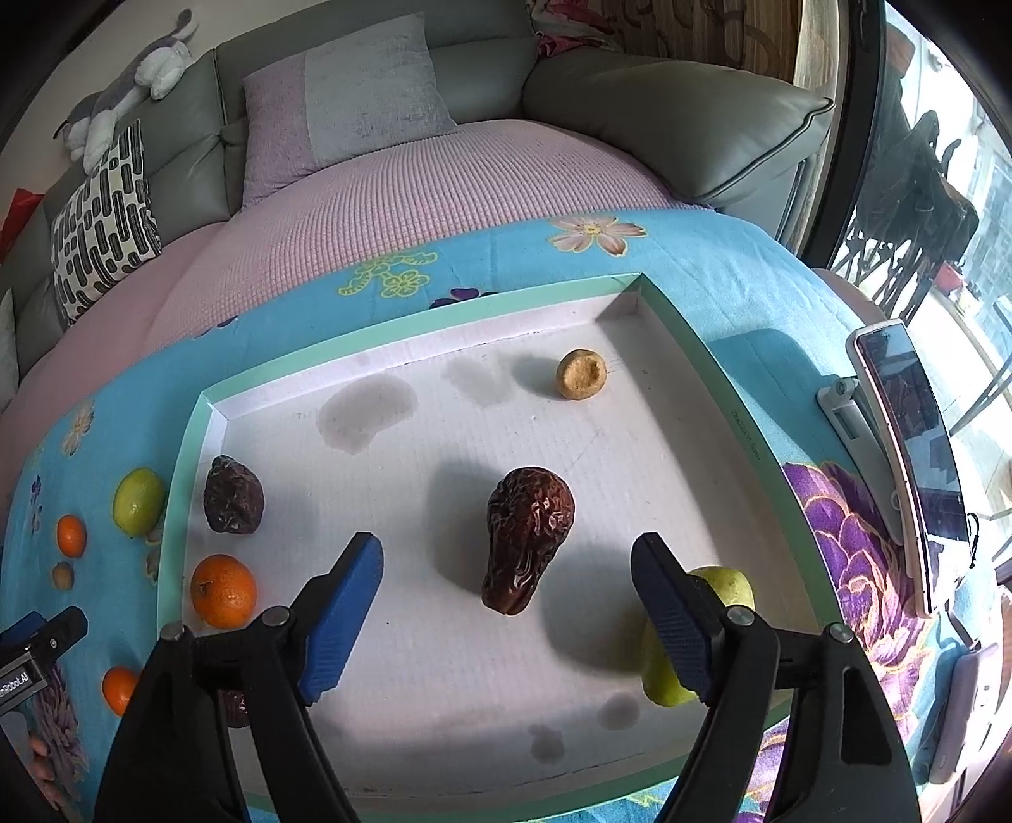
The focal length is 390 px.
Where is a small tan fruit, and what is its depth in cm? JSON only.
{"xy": [581, 375], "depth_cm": 18.3}
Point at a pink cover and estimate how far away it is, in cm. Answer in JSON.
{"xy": [497, 173], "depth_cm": 37.0}
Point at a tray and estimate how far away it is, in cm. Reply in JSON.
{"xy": [462, 709], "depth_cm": 12.4}
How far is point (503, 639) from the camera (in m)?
0.14
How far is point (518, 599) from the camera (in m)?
0.13
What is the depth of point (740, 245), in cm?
27.2
